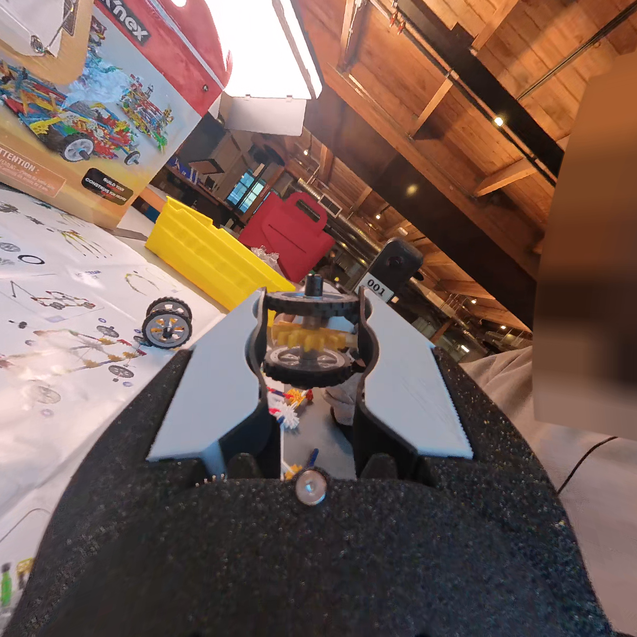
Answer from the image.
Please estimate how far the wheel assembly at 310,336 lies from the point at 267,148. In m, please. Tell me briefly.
Between the wheel assembly at 310,336 and the point at 267,148, the distance is 4.993 metres.
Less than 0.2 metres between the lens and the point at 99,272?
No
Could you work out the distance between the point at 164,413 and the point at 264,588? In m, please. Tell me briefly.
From the point at 164,413 to the point at 264,588 it is 0.047 metres.
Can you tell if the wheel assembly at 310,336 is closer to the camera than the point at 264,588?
No
